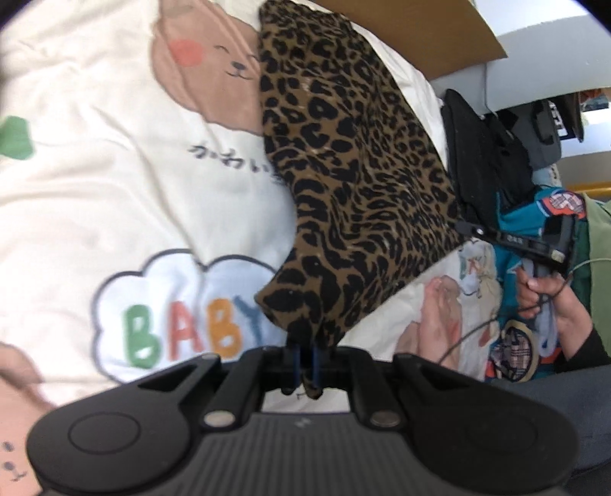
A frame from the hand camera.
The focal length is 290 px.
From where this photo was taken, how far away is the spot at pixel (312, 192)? 0.239 metres
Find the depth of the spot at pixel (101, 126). 0.163 metres
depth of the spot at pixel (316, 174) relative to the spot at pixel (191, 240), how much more 0.045 metres
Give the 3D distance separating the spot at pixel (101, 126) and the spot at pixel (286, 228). 0.192 metres
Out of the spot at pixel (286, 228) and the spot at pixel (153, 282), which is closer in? the spot at pixel (153, 282)
